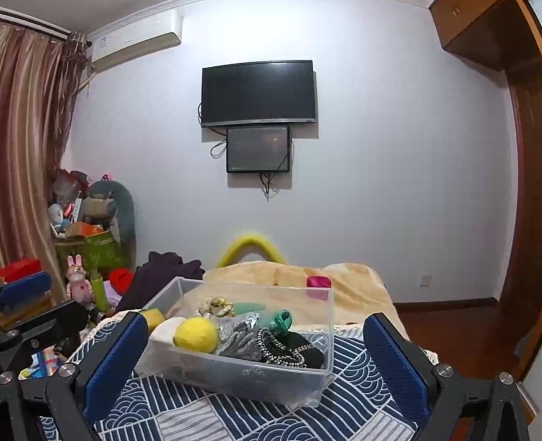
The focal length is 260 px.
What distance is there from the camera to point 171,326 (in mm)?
272

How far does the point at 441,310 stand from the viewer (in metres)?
1.627

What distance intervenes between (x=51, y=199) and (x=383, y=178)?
8.197 feet

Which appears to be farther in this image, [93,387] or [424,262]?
[424,262]

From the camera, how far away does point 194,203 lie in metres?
1.699

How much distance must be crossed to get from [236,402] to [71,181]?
2.072 m

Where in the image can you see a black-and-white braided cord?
(279, 349)

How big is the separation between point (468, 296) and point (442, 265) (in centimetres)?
45.8

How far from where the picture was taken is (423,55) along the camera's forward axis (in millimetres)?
1349

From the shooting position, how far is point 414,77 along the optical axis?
1393 mm

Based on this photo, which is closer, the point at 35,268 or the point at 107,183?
the point at 35,268

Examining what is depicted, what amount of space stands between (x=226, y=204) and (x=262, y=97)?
74.1cm

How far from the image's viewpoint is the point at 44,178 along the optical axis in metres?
1.405

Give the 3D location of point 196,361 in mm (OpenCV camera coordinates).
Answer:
(-80, 151, 238)

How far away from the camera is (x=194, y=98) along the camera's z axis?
5.178ft

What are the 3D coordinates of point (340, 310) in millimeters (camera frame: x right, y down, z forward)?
(215, 270, 730)

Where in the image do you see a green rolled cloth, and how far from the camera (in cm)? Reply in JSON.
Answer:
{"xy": [279, 321], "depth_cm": 27.9}

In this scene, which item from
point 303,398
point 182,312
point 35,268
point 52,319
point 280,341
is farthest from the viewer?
point 35,268

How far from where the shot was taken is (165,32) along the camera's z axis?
1372 millimetres
